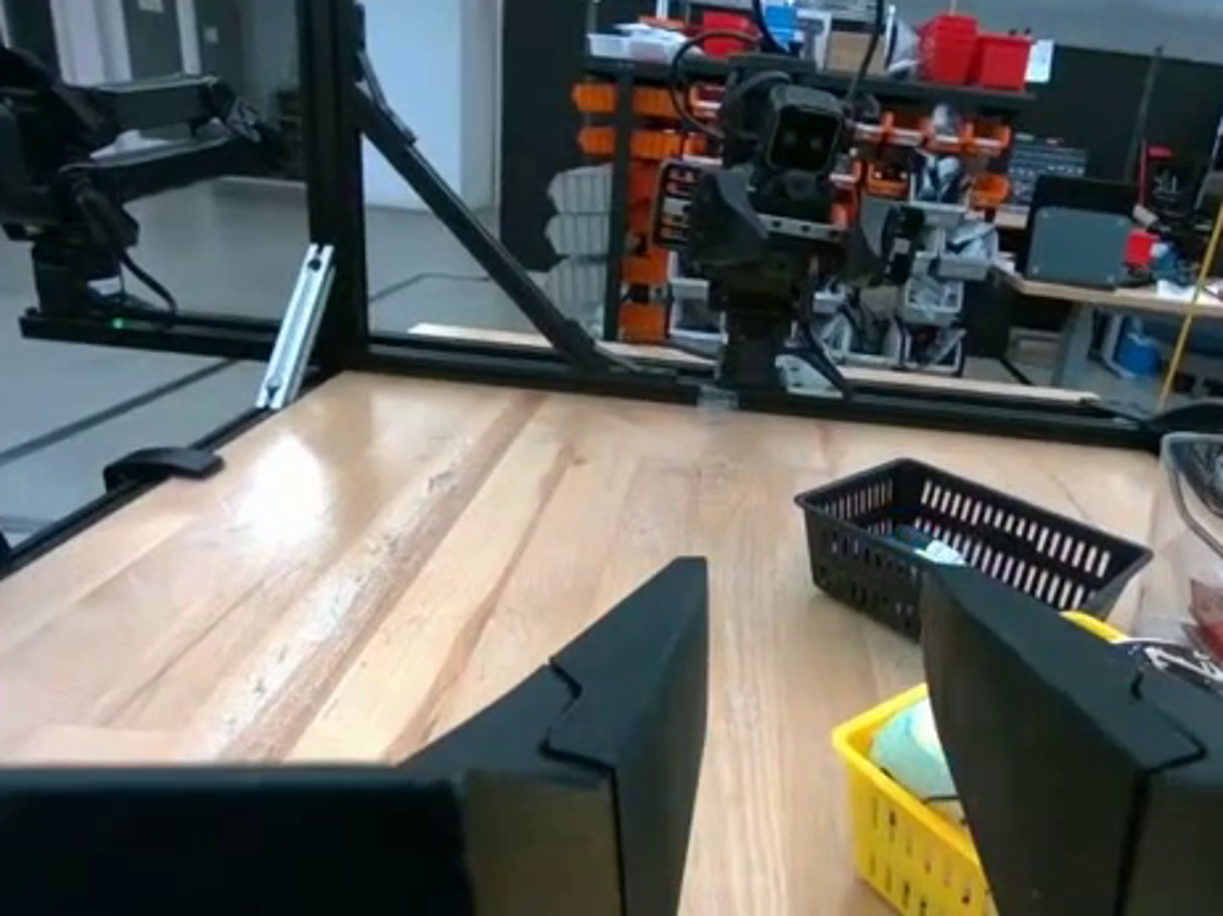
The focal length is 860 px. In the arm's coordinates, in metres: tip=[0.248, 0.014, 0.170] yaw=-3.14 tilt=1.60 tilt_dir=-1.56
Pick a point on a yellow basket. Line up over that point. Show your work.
Yellow basket: at (917, 859)
Where the gripper would land: below the picture
Gap right in the picture ~ 0.059 m
Gap up in the picture ~ 0.108 m
Picture right, in the arm's axes = (cos(yaw), sin(yaw)) = (cos(-3.14), sin(-3.14)) = (-1.000, -0.002)
Picture up, in the arm's axes = (-sin(yaw), cos(yaw)) = (0.002, -1.000)
Move = gap right * picture right + gap up * picture up = 0.059 * (-1.000, -0.002) + 0.108 * (0.002, -1.000) = (-0.059, -0.108) m
Target = tip + move = (0.248, 0.014) + (-0.059, -0.108) = (0.189, -0.094) m
Length of the move = sqrt((-0.059)**2 + (-0.108)**2) = 0.123 m
Already lined up (within 0.02 m)? 0.123 >= 0.02, so no
